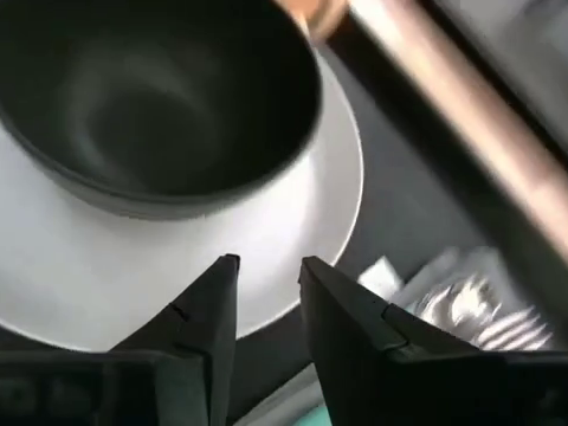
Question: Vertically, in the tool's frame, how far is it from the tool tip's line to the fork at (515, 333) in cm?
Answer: down: 9.5

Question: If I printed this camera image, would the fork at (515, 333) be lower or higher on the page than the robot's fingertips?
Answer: lower

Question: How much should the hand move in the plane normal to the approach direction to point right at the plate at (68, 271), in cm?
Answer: left: 9.5, down: 3.6

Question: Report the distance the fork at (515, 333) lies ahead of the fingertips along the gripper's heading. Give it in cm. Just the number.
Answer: 9.8

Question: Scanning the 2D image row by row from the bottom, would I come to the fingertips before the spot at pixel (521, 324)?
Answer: no

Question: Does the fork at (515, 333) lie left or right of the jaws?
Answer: right

